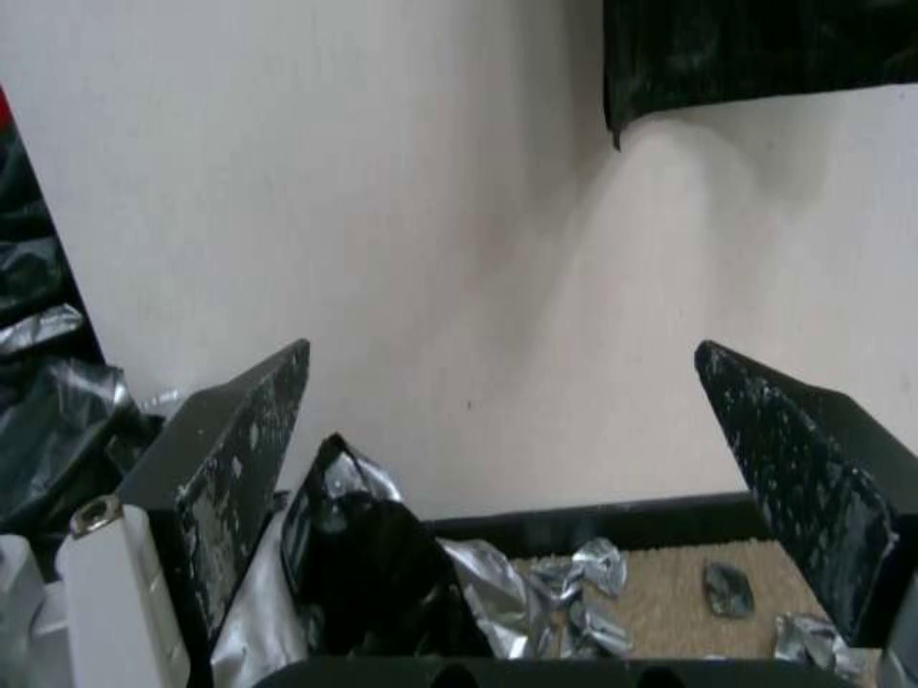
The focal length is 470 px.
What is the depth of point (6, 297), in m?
0.415
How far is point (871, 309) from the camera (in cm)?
44.9
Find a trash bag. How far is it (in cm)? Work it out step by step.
Location: (364, 562)
Edges: (296, 601), (433, 536)
Size in pixels = √((433 − 296)² + (601 − 536)²) = 152 px
Physical size ≈ 11.4 cm
Depth = focal length × physical size ÷ size in pixels = 470 × 11.4 ÷ 152 = 35.2 cm
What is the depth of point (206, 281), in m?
0.438
